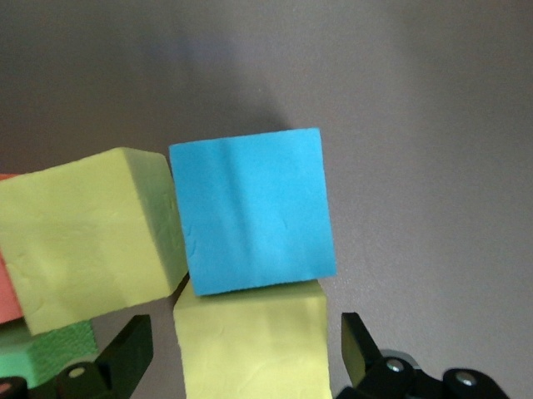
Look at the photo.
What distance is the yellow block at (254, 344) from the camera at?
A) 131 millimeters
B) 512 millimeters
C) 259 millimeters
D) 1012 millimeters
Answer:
A) 131 millimeters
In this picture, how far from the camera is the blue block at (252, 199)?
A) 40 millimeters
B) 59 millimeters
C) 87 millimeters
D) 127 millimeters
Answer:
D) 127 millimeters
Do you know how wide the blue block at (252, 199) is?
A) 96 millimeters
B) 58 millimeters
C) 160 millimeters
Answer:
B) 58 millimeters
